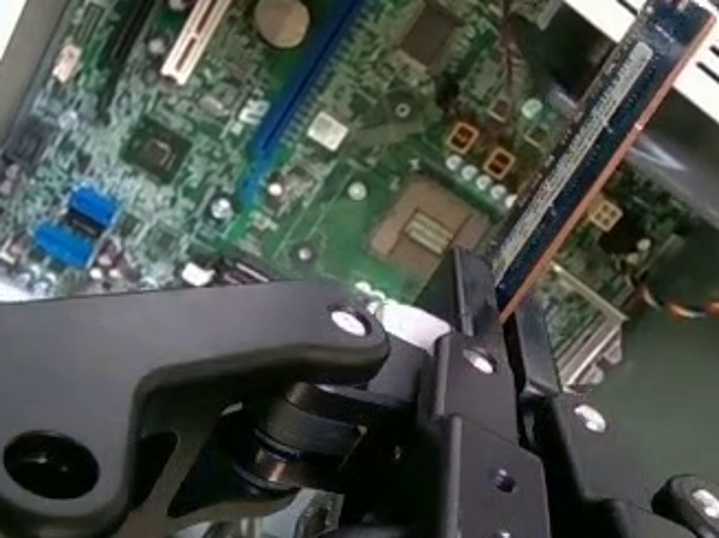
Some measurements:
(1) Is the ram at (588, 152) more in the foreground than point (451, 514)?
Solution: Nope.
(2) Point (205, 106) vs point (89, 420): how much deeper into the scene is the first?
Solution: Around 273 millimetres, I think.
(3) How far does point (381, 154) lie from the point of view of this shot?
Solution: Somewhere near 356 millimetres.
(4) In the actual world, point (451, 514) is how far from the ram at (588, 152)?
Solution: About 74 millimetres.
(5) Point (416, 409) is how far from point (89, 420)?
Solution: The distance is about 43 millimetres.
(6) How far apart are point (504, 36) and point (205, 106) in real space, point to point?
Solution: Somewhere around 118 millimetres.
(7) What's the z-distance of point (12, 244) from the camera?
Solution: I'd estimate 380 millimetres.
